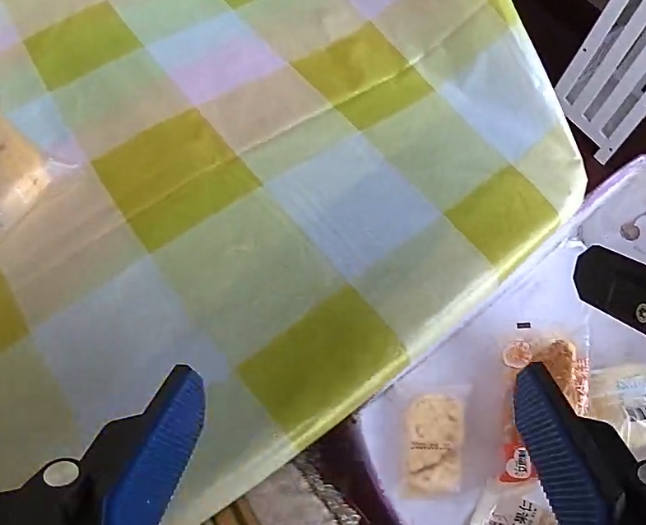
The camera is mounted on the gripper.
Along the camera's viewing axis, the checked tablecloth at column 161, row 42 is 0.245 m out.
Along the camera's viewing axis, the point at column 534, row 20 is 1.452 m out.
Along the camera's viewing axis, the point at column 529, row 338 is 0.315 m out.
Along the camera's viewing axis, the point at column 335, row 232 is 0.208 m out.
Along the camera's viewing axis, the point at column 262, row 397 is 0.173 m out.
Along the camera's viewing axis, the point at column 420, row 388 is 0.321 m out.
